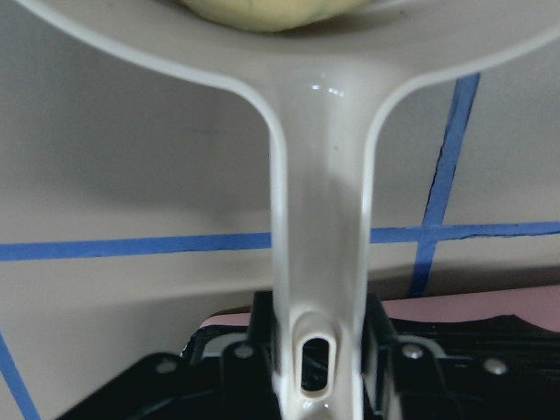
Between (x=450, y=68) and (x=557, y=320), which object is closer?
(x=450, y=68)

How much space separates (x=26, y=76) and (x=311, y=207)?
0.121 metres

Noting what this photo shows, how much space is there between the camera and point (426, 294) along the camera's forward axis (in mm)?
234

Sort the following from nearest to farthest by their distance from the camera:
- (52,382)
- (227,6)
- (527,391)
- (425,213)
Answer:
(527,391)
(227,6)
(425,213)
(52,382)

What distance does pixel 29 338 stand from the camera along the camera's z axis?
0.220 meters

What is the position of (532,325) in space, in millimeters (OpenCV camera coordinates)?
(129, 59, 215)

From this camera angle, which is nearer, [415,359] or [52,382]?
[415,359]

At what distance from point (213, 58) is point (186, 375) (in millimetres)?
89

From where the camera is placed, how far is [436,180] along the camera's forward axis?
0.203 meters

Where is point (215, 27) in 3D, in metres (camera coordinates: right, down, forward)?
(-0.022, -0.061, 0.142)

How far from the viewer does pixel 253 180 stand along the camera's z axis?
0.193 m

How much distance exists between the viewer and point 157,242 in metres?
0.203

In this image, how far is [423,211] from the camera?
21.0cm

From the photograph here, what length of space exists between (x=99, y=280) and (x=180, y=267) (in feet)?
0.132

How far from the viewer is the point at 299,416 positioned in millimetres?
153

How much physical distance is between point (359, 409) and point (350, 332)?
28 mm

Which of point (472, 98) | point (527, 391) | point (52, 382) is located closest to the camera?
point (527, 391)

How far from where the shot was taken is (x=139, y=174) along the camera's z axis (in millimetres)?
187

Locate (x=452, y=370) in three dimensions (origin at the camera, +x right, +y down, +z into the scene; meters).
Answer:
(0.040, 0.038, 0.099)

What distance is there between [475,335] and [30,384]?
23.7 centimetres

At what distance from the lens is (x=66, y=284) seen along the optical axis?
0.681 feet

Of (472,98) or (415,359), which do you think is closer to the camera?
(415,359)
